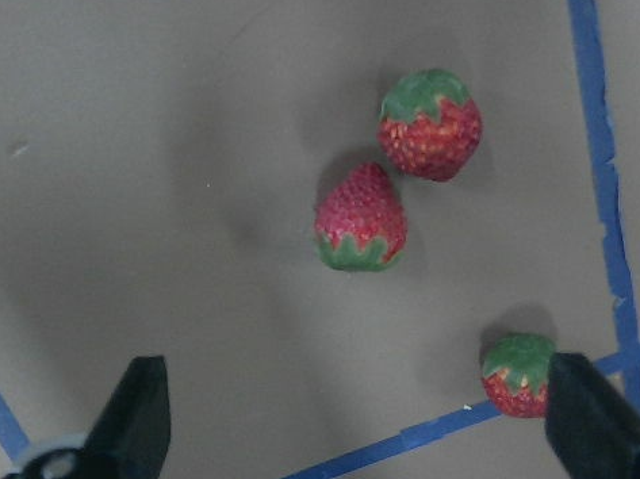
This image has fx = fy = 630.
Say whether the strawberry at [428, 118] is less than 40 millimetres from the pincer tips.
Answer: no
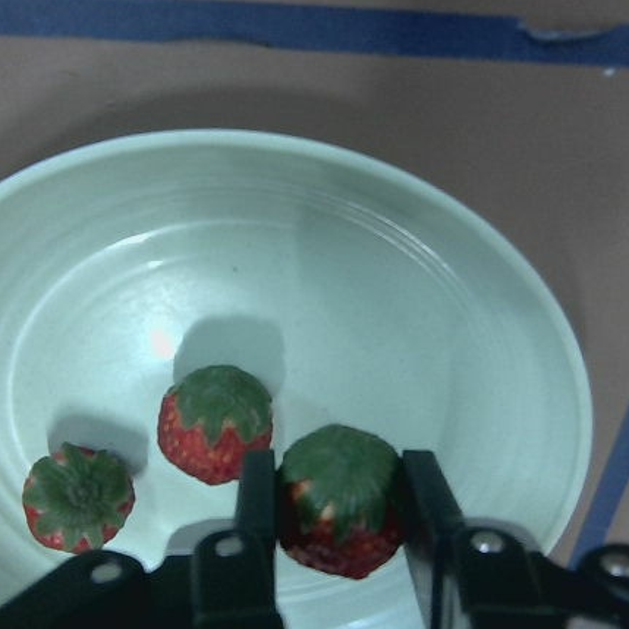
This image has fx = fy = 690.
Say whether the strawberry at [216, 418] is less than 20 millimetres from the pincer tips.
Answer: no
